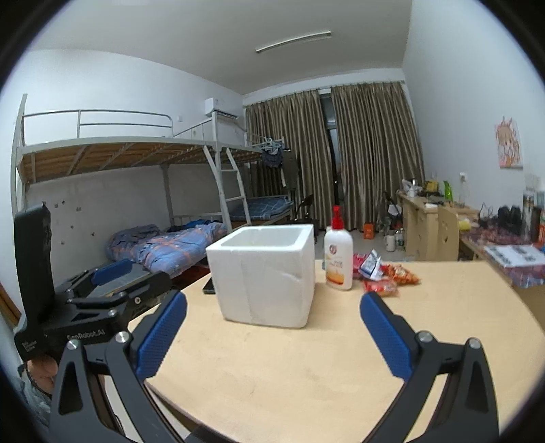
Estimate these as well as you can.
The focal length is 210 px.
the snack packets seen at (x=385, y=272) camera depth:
19.0 inches
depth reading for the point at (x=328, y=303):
16.8 inches
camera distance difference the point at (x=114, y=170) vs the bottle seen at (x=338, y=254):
52.3 inches
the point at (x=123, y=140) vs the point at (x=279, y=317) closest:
the point at (x=279, y=317)
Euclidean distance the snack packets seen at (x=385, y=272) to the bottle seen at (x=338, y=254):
6.3 inches
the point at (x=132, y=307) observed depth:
4.5 inches
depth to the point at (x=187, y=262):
57.9 inches
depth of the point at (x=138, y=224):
82.9 inches
